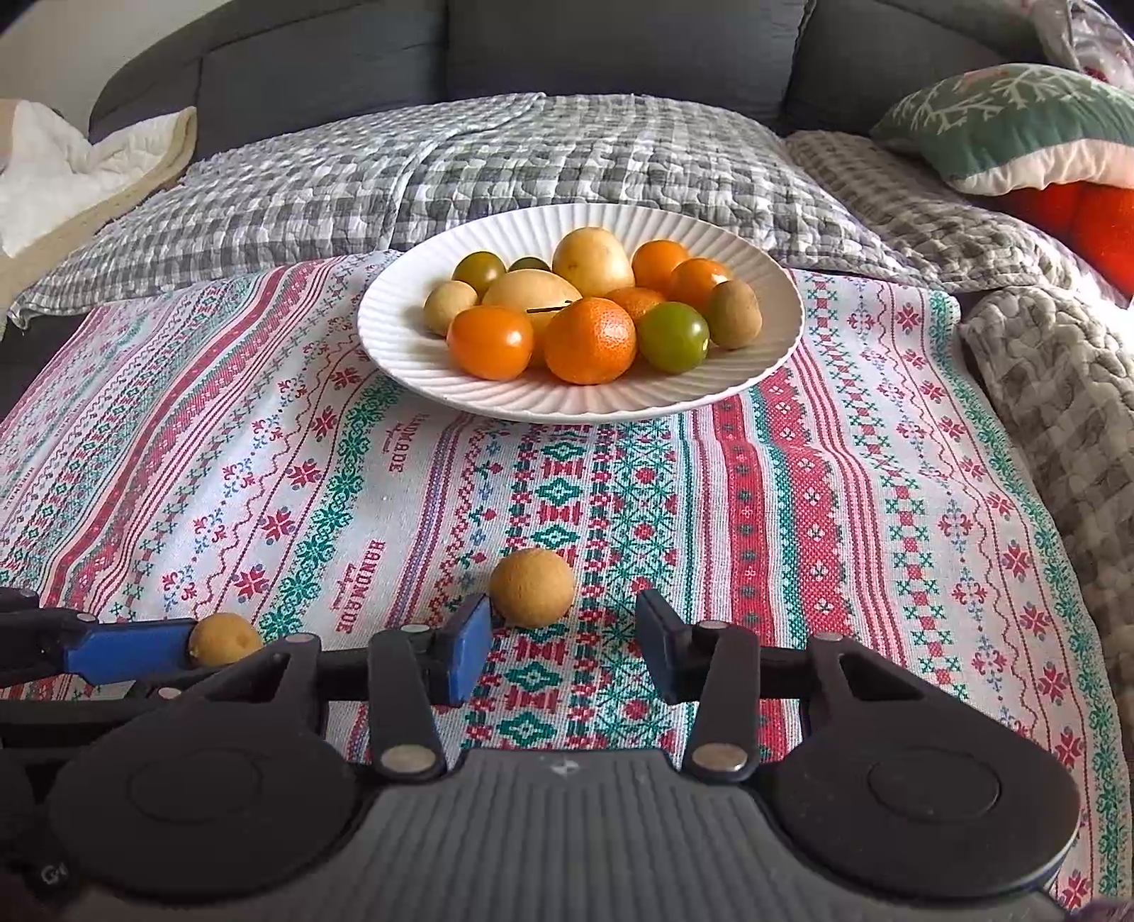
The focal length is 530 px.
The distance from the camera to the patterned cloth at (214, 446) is 22 centimetres.
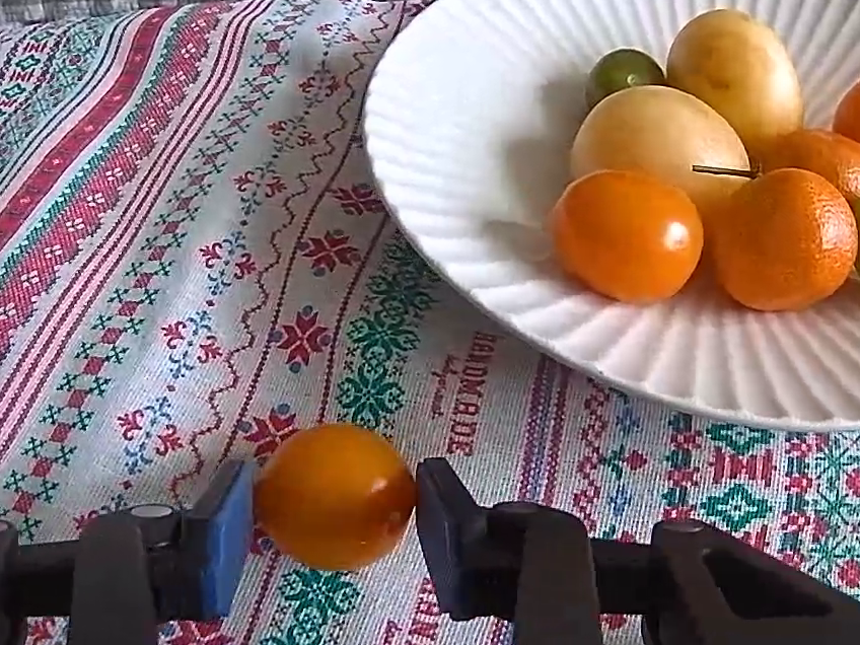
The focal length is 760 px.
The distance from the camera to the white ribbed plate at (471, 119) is 22 centimetres.
